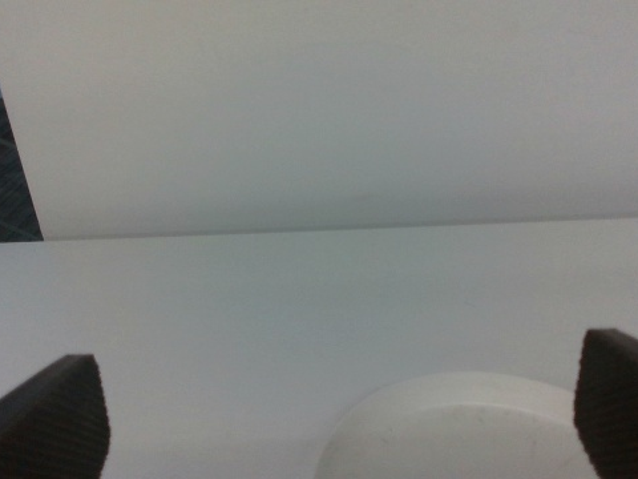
**Question:** Estimate the true distance between the white bowl at 461,425 and the surface at 13,89.
**Answer:** 48.3 centimetres

**Question:** What's the distance to the white bowl at 461,425 from the camera position?
**Answer:** 35.4 centimetres

**Question:** Of the two, the surface at 85,294 and the surface at 632,91, which one is farther back?
**Answer:** The surface at 632,91

**Question:** So how far away from us is the surface at 481,152 in this picture?
**Answer:** 60.3 centimetres

**Question:** Quick sanity check: the surface at 467,314 more than 20 centimetres out from the camera? Return a boolean.
**Answer:** True

**Question:** Under 30 centimetres from the camera, the surface at 25,113? Return a boolean.
**Answer:** False

